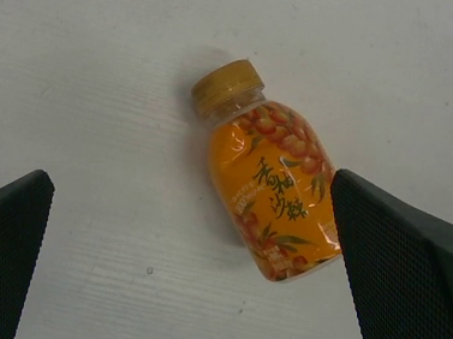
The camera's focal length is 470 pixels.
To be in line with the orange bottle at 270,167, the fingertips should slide 0.04 metres right.
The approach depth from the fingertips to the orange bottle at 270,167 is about 0.06 metres.
